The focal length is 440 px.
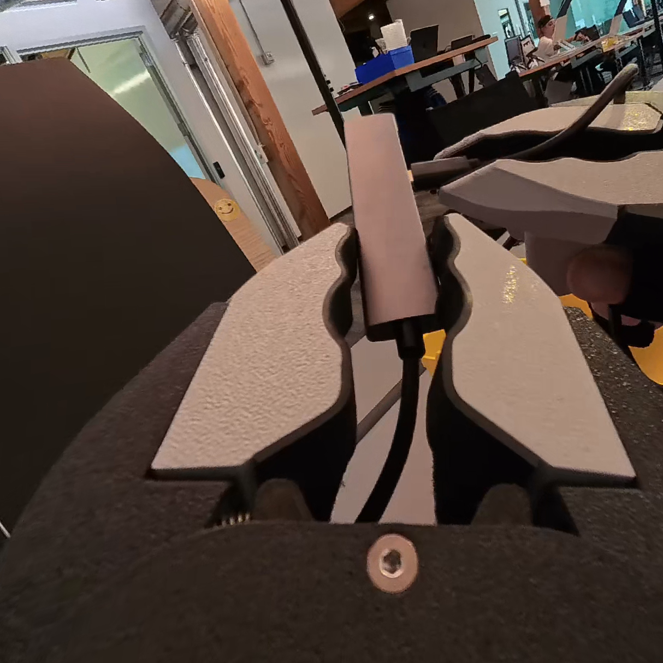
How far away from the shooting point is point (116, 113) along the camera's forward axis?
46.5cm

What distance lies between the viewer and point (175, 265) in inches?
16.91

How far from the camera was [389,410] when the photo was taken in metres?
0.555

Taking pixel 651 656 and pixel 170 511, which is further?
pixel 170 511

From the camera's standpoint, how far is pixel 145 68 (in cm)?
380.2

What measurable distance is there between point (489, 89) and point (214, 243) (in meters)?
1.379

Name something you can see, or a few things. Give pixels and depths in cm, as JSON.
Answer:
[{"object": "wooden post", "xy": [225, 48], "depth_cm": 269.9}, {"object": "slim grey hub", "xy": [387, 219], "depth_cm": 13.2}, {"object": "black board", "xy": [16, 298], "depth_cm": 38.3}]

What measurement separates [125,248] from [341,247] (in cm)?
36.3

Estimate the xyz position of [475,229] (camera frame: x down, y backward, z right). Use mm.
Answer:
(-28, -111, 40)

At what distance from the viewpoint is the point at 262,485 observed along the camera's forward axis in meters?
0.070

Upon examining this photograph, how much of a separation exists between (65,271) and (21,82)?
0.763 feet

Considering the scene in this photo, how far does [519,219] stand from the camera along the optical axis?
12.9 centimetres

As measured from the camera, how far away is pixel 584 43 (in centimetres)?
360.7

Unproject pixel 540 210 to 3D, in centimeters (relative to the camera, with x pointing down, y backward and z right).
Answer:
(-3.8, -12.3, 6.5)

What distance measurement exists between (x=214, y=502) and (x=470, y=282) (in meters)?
0.064

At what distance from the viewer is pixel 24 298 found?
0.385m
